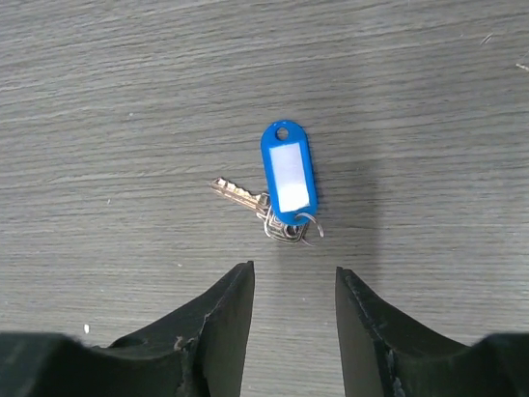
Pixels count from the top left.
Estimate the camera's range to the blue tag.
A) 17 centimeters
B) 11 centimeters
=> A
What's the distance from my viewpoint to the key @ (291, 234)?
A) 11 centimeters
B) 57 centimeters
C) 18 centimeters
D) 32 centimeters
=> C
